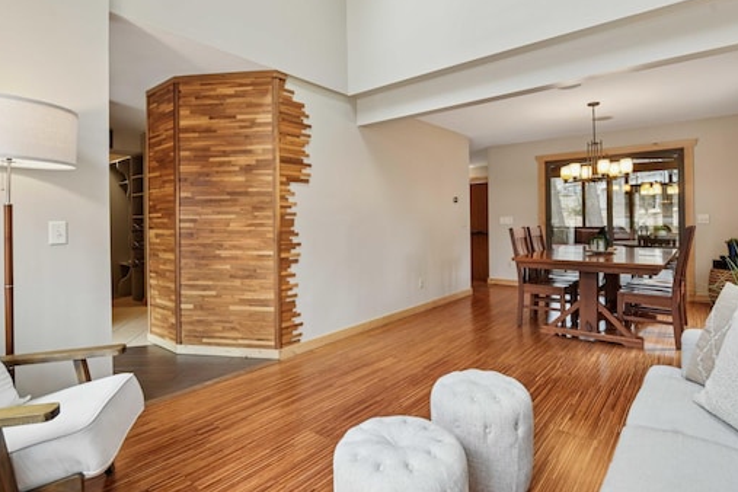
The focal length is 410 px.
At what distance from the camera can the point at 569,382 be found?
2.98 m

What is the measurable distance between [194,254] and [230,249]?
0.36 m

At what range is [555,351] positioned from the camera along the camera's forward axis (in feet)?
12.0

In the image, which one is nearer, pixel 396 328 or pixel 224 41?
pixel 224 41

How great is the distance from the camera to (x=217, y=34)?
3.06 meters

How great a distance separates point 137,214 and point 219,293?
3640 mm

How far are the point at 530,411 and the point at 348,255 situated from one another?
2795 mm

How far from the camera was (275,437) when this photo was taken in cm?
239

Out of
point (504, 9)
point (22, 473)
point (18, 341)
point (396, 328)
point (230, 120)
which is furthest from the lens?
point (396, 328)

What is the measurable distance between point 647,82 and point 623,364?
2802mm

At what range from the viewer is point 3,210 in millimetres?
2130

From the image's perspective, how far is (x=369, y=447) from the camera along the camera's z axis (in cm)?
147

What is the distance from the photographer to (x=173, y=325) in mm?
3911

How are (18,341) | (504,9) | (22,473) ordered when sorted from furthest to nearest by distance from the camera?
1. (504,9)
2. (18,341)
3. (22,473)

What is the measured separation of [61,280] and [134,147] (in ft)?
14.4

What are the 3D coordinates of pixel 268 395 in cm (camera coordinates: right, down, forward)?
(-70, 104, 295)

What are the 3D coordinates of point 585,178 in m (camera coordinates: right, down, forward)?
(2.64, -0.83, 4.82)

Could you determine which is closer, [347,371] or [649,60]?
[649,60]

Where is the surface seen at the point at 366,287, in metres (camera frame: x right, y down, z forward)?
(-0.02, 0.45, 4.58)

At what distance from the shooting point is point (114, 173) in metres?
7.05

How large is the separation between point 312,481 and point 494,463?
2.80 feet

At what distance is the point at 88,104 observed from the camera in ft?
7.88

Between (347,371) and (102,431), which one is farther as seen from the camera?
(347,371)
